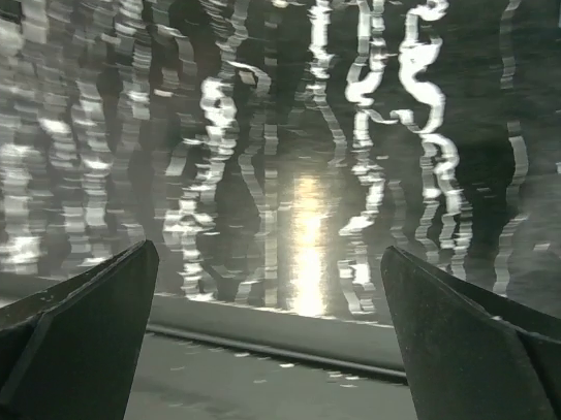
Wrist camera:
Please compare the spot at pixel x=322, y=172 and the spot at pixel x=99, y=144 and say which is nearer to the camera.

the spot at pixel x=322, y=172

Which one is less deep in the scene, the spot at pixel x=176, y=241 or the spot at pixel x=55, y=308?

the spot at pixel x=55, y=308

please estimate depth for the spot at pixel x=154, y=51
(Unit: inches)

14.7 in

Guess how far the spot at pixel x=440, y=165 is from the lens. (Unit: inches)

11.2 in

what is distance of the spot at pixel x=249, y=379 to the camera
(Unit: inches)

14.1 in

Between the spot at pixel x=176, y=241 and the spot at pixel x=99, y=144, what's the distance? (Unit: inches)

5.3 in

